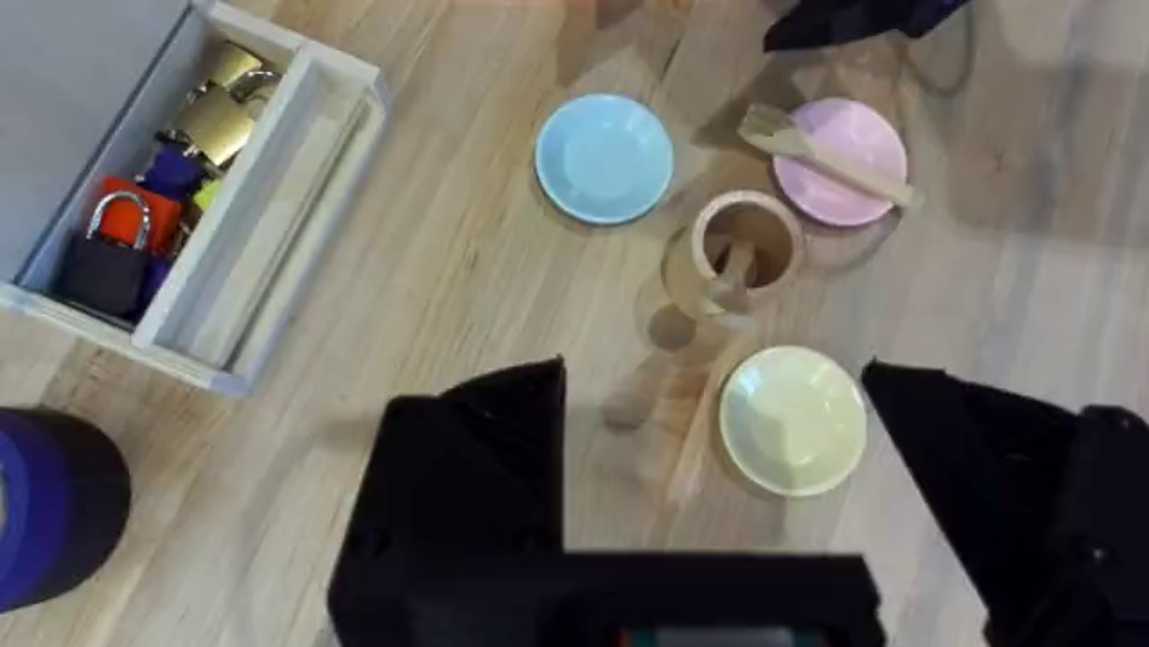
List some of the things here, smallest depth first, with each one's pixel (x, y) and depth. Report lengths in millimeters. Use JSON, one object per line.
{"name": "blue black cylinder", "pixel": [65, 486], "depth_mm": 282}
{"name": "wooden cup", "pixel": [693, 281], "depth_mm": 316}
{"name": "black padlock", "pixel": [106, 277], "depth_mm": 320}
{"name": "red padlock", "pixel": [121, 220], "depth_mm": 326}
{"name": "white wooden box", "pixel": [218, 320], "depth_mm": 341}
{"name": "brass padlock", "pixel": [214, 126], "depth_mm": 344}
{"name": "yellow plate", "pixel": [794, 423], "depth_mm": 355}
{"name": "brass padlock", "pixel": [230, 63], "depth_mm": 359}
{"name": "blue plate", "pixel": [602, 159], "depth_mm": 379}
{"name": "pink plate", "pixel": [846, 126], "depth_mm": 388}

